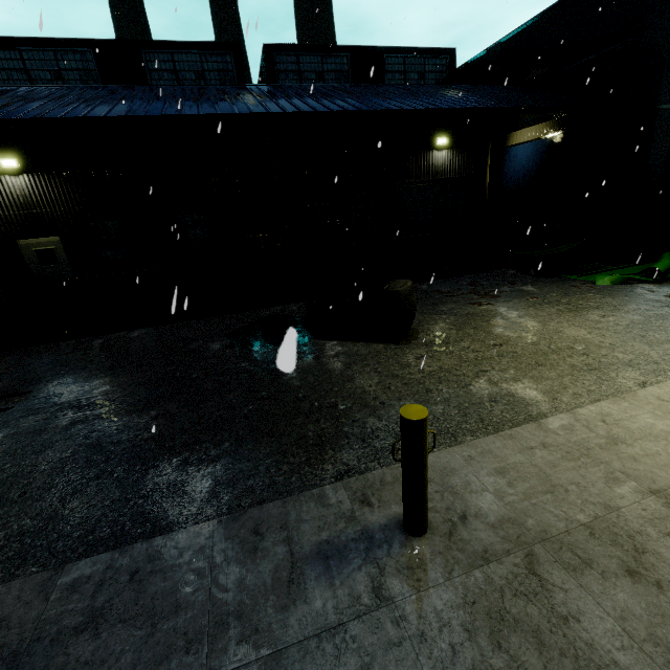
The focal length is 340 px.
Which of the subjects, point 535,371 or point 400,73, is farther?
point 400,73

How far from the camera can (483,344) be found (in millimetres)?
6801

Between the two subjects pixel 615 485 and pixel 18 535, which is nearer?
pixel 615 485

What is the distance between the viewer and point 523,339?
22.5 ft

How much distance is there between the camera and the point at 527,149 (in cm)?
1702

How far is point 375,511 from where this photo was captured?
10.4 feet

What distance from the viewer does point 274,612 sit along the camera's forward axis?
243cm

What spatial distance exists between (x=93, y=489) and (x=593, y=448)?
5.72m

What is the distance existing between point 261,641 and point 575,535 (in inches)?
101

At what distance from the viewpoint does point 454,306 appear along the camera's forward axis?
9.41 m

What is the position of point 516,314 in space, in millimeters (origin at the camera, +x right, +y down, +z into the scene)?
(4503, -506, 8305)

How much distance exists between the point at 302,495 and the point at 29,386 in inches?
275

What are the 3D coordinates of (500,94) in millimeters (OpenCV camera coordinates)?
(6923, -10024, 13977)

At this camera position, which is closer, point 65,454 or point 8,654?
point 8,654

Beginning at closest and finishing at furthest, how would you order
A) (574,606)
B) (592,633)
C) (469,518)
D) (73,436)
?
1. (592,633)
2. (574,606)
3. (469,518)
4. (73,436)

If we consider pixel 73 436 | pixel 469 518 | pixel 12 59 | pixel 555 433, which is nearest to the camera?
pixel 469 518

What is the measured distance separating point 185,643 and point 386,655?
137 cm

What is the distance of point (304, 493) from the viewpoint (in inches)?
135

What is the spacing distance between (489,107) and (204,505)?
45.6 ft

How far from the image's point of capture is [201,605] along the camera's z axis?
2.52 metres

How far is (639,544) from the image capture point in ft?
8.67

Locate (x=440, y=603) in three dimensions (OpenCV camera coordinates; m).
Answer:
(0.75, 1.91, 2.39)

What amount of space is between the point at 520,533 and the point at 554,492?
64 centimetres
